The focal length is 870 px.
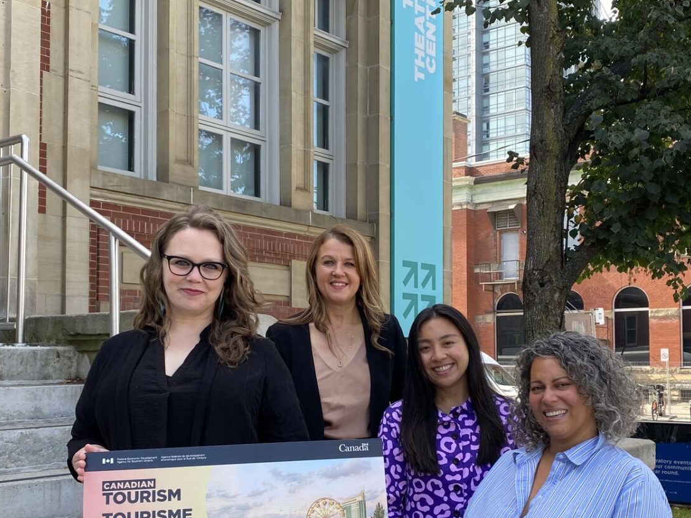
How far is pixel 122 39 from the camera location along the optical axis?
9736 mm

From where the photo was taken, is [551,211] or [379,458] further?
[551,211]

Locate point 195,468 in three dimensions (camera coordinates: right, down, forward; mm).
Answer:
(-358, 500, 2058)

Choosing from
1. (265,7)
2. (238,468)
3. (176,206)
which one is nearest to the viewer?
(238,468)

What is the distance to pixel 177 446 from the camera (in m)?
2.20

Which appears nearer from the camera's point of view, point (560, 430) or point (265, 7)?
point (560, 430)

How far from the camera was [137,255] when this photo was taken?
29.1 ft

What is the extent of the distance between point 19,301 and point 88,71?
3.25 meters

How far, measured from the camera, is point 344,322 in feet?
9.79

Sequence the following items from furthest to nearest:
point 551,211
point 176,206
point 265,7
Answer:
point 265,7
point 176,206
point 551,211

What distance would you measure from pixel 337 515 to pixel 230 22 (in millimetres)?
9565

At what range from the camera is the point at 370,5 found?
12.1 metres

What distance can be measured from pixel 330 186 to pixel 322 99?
3.87 ft

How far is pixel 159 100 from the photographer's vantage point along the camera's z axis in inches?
381

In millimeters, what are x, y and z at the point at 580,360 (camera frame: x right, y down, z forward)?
(632, 275, 2323)

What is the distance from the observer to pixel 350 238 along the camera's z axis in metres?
2.95

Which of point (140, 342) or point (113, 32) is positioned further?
point (113, 32)

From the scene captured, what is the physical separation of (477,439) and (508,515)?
1.32ft

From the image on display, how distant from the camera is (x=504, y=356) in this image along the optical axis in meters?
42.9

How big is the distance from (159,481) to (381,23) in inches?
419

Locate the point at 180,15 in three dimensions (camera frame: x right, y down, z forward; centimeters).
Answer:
(-178, -262, 974)

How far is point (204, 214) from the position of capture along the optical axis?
236 centimetres

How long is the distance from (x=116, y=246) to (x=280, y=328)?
3.51 metres
